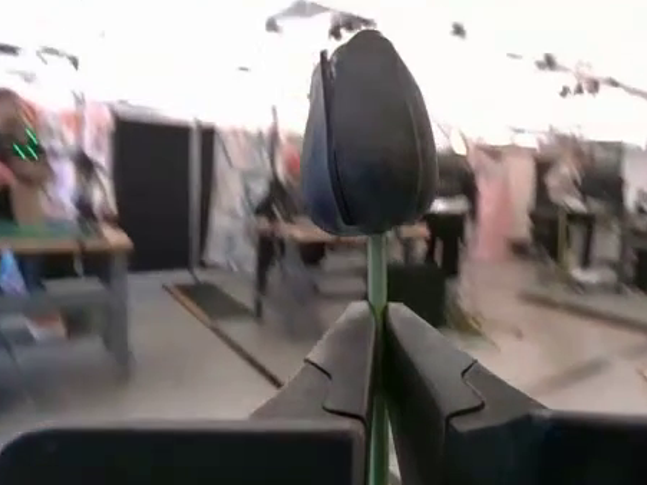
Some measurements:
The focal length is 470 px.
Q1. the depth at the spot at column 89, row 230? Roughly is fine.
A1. 2.8 metres

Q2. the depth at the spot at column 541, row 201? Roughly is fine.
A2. 5.4 metres

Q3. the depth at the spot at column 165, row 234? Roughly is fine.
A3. 5.3 metres

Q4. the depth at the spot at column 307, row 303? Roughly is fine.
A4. 3.9 metres

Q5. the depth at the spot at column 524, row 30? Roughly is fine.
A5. 3.9 metres

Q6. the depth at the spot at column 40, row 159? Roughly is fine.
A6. 2.8 metres

